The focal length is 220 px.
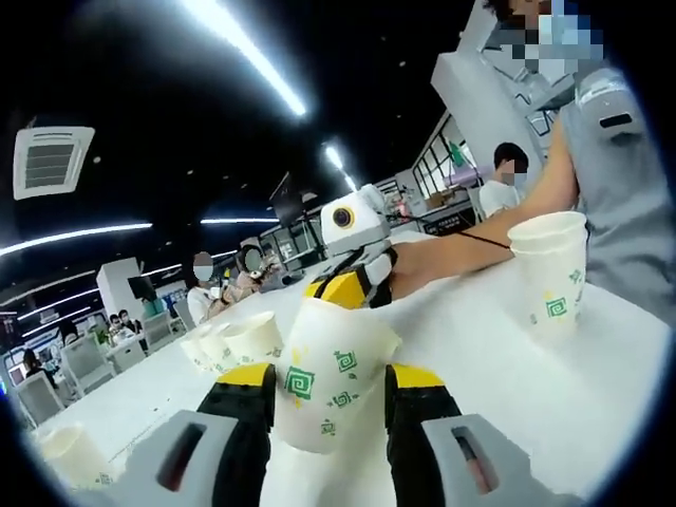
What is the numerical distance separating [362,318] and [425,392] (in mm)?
52

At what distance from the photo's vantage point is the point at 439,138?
14.082 ft

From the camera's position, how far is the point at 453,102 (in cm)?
211.5

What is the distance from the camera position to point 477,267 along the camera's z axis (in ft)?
0.983

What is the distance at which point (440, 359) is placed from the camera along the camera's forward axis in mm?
168

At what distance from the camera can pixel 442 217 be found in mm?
2722

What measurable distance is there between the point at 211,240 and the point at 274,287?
513.6 cm

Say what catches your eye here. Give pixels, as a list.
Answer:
- white table [548, 412]

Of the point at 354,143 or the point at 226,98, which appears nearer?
the point at 226,98

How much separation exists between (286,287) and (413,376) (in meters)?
1.021

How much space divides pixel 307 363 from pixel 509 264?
335 millimetres

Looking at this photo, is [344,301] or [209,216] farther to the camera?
[209,216]

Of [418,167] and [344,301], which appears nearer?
[344,301]

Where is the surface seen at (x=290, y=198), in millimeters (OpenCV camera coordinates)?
(-380, -562, 1809)

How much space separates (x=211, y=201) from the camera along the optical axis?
13.194ft

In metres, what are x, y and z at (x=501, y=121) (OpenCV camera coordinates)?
(1.702, -1.470, 1.466)

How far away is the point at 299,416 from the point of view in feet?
0.335

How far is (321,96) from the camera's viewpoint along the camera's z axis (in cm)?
237.2
